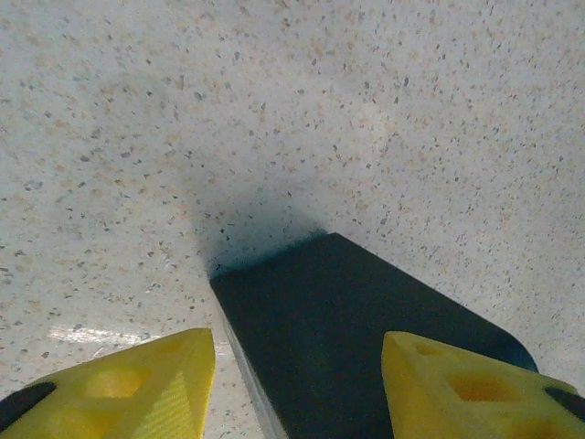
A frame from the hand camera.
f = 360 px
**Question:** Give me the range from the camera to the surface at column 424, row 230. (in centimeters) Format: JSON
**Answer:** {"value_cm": 24}

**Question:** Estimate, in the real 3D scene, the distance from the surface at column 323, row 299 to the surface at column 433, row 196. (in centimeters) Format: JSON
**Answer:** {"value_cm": 13}

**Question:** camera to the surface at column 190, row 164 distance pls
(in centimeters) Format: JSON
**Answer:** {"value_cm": 17}

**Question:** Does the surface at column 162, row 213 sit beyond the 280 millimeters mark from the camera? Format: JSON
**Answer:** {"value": false}

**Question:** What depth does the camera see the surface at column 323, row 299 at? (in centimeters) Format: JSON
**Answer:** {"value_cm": 15}

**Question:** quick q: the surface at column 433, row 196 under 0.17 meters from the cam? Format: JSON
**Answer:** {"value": false}

